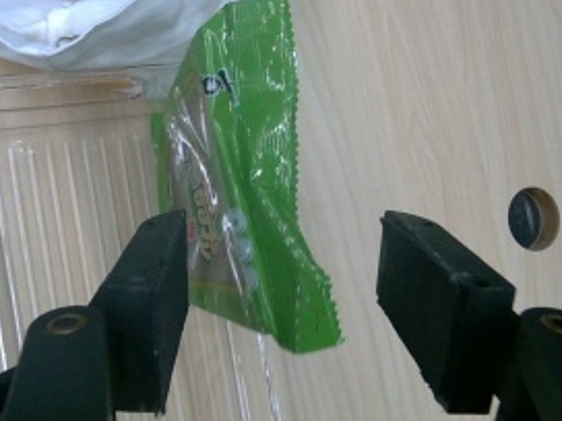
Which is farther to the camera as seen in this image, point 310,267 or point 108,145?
point 108,145

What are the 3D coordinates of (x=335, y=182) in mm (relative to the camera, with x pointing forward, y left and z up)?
(310, -36, 19)

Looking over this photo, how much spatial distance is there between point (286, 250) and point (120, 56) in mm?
124

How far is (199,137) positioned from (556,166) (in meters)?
0.322

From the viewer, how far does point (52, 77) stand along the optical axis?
10.00 inches

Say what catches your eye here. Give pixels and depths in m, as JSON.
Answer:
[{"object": "packet", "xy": [246, 176], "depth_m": 0.147}]

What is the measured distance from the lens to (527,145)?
0.365m

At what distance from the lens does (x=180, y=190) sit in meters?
0.214

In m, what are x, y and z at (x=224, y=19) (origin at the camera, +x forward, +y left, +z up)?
(0.148, 0.019, 0.063)

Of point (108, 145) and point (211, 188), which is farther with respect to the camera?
point (108, 145)

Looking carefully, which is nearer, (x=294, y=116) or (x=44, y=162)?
(x=294, y=116)

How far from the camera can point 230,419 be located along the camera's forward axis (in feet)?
0.906

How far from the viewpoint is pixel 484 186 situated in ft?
1.144

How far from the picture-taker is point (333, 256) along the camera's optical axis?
0.306 meters

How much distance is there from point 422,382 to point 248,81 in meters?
0.262

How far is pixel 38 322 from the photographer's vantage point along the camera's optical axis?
0.209ft

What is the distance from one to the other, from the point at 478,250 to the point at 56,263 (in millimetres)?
291

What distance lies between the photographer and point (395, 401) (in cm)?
31.3
